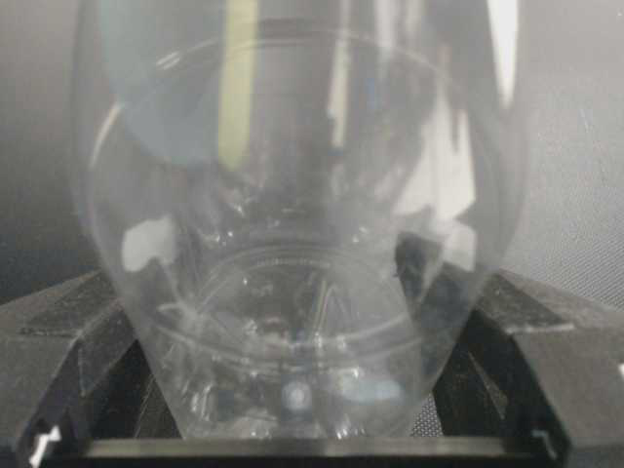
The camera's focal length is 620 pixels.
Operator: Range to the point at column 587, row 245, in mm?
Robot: 153mm
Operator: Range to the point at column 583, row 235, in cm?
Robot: 15.5cm
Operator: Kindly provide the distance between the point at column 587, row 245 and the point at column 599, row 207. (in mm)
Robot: 13mm
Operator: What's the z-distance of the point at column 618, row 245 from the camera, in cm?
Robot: 15.4cm
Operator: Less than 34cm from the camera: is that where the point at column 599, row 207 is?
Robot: yes
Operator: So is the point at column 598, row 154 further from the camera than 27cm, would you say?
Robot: no
